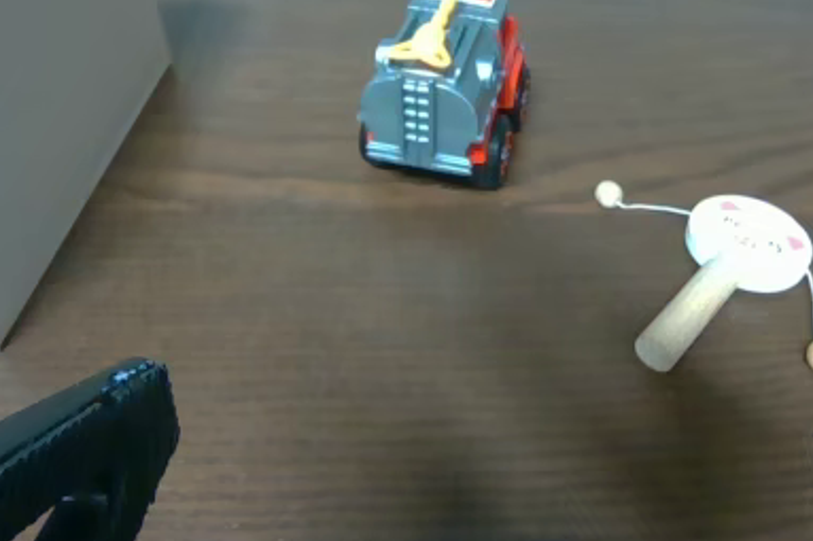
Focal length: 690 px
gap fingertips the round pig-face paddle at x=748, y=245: 8 inches.
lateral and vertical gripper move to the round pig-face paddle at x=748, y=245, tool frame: 4 inches right, 3 inches down.
